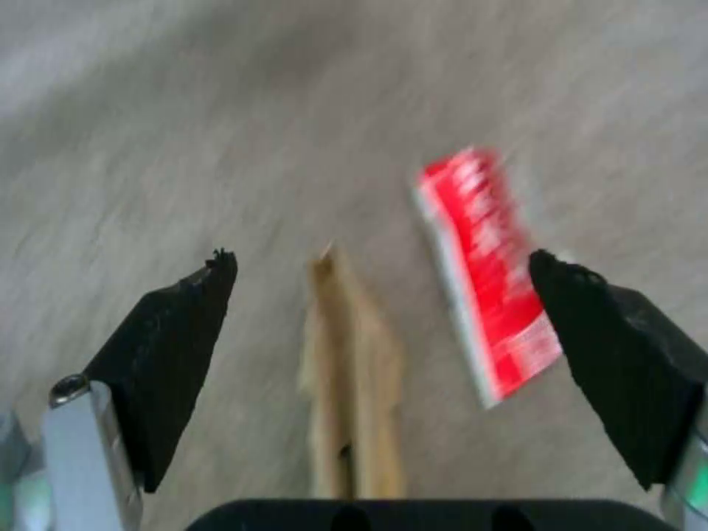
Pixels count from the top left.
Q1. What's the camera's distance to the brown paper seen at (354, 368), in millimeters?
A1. Maybe 240 millimeters.

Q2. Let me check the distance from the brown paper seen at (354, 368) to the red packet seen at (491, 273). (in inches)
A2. Close to 4.8 inches.

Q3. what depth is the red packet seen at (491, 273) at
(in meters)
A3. Somewhere near 0.280 meters.

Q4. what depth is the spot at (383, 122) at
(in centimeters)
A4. About 35.6 centimeters from the camera.

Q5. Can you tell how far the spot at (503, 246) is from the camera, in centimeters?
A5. The depth is 28.4 centimeters.

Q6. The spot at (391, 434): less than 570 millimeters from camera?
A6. Yep

